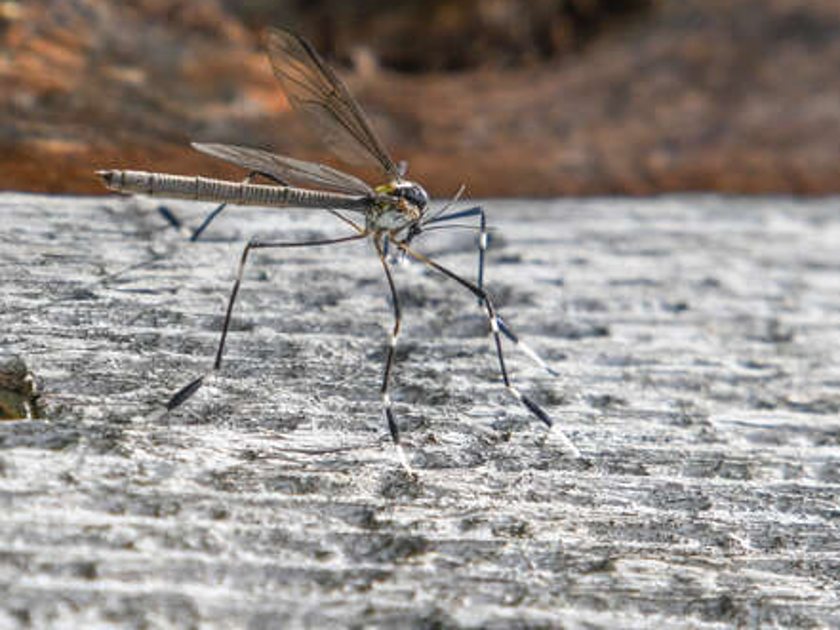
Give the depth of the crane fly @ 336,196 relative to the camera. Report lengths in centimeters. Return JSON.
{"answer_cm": 6.6}

